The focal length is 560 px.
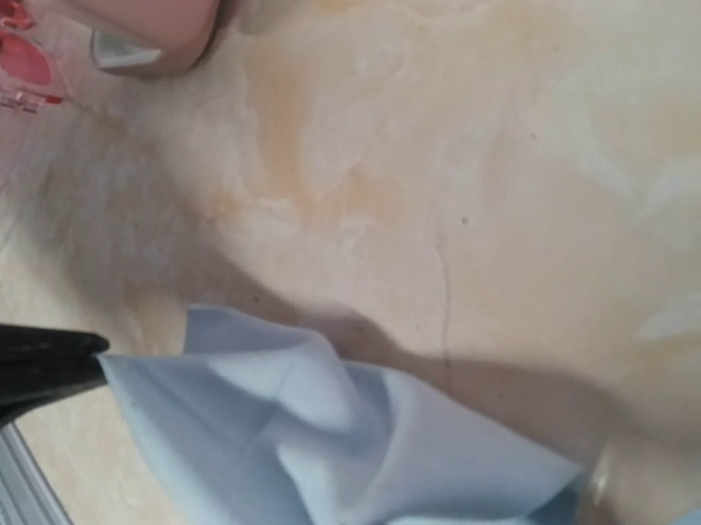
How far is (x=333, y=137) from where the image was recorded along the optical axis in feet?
0.497

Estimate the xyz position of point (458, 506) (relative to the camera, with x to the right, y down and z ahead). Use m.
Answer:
(0.021, 0.045, 0.098)

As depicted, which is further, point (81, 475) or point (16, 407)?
point (81, 475)

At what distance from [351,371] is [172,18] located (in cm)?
11.8

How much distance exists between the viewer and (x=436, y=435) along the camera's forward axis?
0.351 feet

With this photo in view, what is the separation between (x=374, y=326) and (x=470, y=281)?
0.094ft

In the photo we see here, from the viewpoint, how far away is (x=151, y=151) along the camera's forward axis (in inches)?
8.18

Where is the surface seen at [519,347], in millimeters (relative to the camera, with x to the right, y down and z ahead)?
(38, 18, 116)

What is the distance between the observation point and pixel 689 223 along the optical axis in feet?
0.315

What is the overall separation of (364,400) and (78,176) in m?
0.194

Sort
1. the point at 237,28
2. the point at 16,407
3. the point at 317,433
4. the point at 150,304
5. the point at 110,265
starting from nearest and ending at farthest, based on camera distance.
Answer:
1. the point at 317,433
2. the point at 16,407
3. the point at 237,28
4. the point at 150,304
5. the point at 110,265

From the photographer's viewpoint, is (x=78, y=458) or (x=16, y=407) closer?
(x=16, y=407)

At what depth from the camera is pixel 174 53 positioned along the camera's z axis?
177 millimetres

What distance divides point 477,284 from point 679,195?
0.047 meters

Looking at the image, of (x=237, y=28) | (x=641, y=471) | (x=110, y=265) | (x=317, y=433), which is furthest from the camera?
(x=110, y=265)

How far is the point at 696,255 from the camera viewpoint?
95 mm

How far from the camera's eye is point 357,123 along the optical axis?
14.6 centimetres

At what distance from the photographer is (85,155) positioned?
0.799ft

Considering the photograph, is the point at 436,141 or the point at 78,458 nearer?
the point at 436,141

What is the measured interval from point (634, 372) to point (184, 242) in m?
0.147

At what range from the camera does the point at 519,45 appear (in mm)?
119

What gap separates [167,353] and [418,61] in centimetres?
13.3

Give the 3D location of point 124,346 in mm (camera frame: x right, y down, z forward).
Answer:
(-88, 33, 214)
